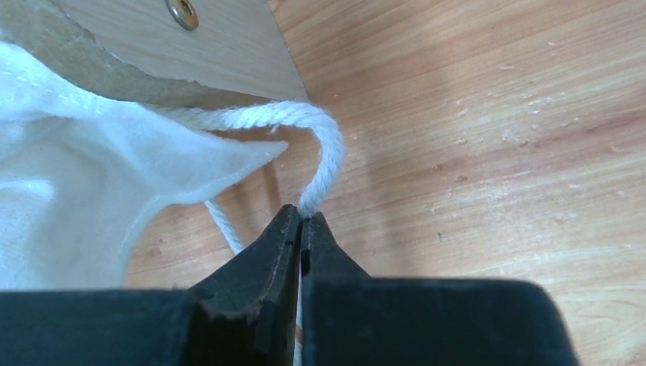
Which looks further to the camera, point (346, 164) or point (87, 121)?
point (346, 164)

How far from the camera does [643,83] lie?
16.9 centimetres

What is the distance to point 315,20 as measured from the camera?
0.201 m

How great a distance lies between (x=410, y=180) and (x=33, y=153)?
14.9cm

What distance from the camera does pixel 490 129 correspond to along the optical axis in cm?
18.6

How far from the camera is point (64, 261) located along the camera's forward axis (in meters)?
0.139

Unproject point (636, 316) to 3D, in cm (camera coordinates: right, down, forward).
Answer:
(13.4, 5.7, 18.0)

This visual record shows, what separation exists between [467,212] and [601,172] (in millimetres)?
58

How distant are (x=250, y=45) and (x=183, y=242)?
12.7 centimetres

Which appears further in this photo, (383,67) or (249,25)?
(383,67)

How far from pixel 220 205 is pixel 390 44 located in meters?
0.121

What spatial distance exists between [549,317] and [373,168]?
170 millimetres

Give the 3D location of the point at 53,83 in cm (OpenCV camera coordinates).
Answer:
(-6.2, -2.3, 9.3)

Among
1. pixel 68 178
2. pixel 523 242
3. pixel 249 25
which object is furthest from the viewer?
pixel 523 242

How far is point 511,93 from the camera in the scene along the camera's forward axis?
182 mm

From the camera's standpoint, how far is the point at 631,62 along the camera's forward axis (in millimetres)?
169

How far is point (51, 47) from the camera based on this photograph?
75 mm

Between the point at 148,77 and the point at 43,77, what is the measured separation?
0.086 ft

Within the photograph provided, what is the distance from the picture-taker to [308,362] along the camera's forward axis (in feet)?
0.103

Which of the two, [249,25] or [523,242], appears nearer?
[249,25]

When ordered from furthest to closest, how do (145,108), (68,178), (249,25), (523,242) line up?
1. (523,242)
2. (249,25)
3. (68,178)
4. (145,108)

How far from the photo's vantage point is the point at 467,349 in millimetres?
31

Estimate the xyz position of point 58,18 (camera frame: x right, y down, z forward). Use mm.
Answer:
(-47, -29, 71)
